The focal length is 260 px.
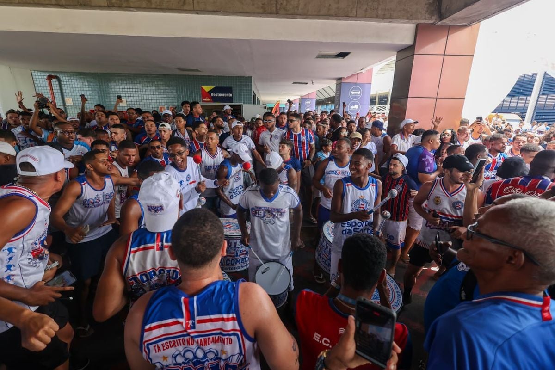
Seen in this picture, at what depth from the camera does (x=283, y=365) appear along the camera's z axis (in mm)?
1420

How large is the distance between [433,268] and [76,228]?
5.26 meters

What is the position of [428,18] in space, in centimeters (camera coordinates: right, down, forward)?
(411, -452, 701)

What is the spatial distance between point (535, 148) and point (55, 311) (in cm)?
697

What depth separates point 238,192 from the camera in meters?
4.94

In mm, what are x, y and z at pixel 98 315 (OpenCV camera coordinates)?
(-1257, 916, 1808)

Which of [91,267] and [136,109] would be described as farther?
[136,109]

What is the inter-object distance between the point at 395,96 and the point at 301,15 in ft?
13.1

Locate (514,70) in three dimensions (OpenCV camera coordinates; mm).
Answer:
(9264, -4465, 10094)

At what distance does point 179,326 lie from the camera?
1.32 meters

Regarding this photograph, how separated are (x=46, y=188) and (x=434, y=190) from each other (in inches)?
170

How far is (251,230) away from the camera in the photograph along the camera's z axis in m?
3.40

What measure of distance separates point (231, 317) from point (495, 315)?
119cm

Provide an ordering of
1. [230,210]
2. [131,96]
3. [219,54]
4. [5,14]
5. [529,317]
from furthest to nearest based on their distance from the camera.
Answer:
[131,96] → [219,54] → [5,14] → [230,210] → [529,317]

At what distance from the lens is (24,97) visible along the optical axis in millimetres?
13000

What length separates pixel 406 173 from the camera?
445 cm

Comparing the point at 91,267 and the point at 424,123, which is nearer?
the point at 91,267

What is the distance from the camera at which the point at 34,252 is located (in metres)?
2.15

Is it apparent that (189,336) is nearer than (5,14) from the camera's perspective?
Yes

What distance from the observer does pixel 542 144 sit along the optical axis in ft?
22.3

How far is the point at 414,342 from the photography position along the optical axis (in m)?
3.04

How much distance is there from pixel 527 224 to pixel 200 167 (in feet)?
15.9

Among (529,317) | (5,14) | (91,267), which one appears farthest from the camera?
(5,14)
